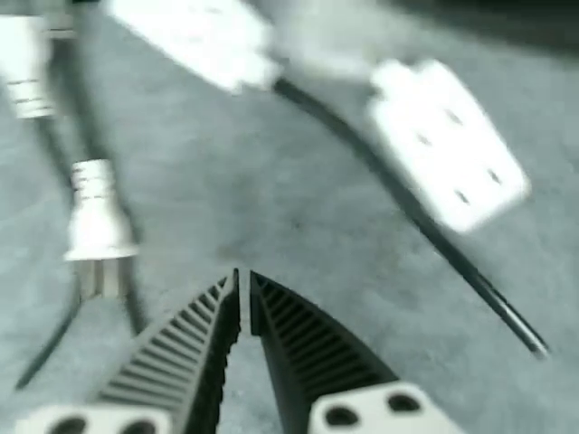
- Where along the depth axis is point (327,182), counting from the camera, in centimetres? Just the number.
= 13.6
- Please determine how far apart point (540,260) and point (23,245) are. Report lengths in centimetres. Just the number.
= 18.1
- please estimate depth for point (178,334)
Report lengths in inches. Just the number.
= 3.6
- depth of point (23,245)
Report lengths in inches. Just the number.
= 6.0
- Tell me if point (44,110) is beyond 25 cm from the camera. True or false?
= False.
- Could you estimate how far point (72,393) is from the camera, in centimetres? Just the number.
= 15.1
